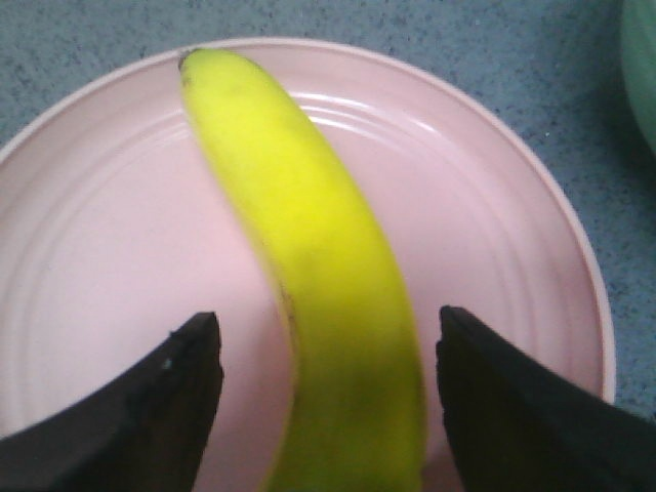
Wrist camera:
From the pink plate at (493, 205) to the banana at (308, 265) it is 9 centimetres.
Of the surface at (253, 235) and the banana at (308, 265), the lower depth value goes to the banana at (308, 265).
Relative to the camera, the surface at (347, 368) sits at a depth of 12 centimetres.
The surface at (253, 235) and the surface at (347, 368) are 6 centimetres apart.
